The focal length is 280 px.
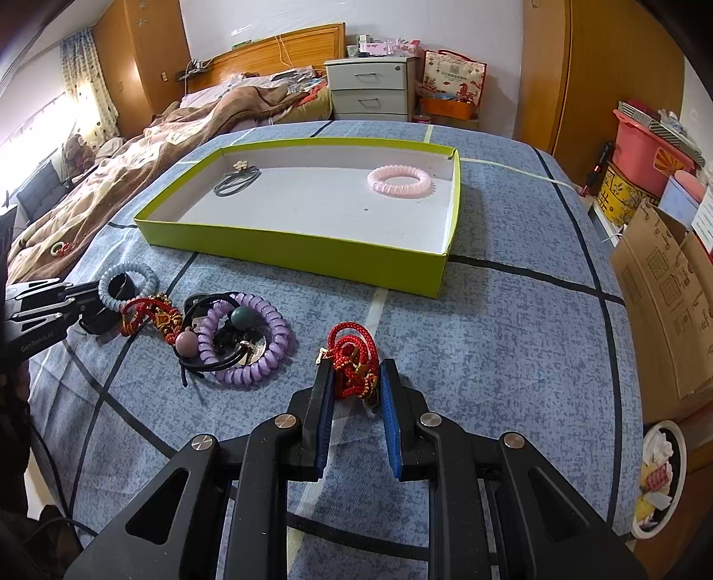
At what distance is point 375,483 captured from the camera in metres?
0.094

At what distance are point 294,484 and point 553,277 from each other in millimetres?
191

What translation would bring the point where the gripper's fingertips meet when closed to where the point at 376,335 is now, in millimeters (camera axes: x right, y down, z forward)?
(10, -18, 10)

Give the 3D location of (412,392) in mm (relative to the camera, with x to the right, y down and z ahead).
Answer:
(20, 33, 92)

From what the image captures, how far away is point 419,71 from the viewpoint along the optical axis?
42.41 inches

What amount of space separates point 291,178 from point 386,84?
3.763 ft

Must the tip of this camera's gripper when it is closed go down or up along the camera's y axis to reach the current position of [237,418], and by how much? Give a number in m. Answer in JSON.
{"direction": "down", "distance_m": 0.021}

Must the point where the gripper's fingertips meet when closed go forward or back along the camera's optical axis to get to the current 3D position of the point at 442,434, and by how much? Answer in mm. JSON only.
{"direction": "back", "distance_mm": 63}

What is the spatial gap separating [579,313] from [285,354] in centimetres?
17.7

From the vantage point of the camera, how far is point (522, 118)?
3.290 ft

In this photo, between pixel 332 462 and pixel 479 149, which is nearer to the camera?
pixel 332 462

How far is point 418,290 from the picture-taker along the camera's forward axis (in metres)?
0.146

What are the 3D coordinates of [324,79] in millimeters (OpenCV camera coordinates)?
(-171, -1246, 1181)

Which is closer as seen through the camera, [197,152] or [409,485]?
[409,485]

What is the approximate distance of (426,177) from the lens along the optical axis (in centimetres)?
21.5

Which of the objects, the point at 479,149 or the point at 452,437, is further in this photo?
the point at 479,149

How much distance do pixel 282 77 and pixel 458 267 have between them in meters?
1.664

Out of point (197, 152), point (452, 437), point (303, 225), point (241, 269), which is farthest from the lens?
point (197, 152)

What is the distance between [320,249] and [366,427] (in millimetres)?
92

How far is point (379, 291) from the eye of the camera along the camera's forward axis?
155 mm

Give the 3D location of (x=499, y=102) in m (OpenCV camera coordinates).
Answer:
(0.865, -1.173, 1.151)

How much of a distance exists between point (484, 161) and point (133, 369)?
1.207ft

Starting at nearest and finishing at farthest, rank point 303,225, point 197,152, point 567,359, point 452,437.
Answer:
1. point 452,437
2. point 567,359
3. point 303,225
4. point 197,152

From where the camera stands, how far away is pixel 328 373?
0.336 feet

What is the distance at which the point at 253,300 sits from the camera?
14.4cm

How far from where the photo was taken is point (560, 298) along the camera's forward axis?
138 mm

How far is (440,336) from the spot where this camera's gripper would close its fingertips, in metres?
0.046
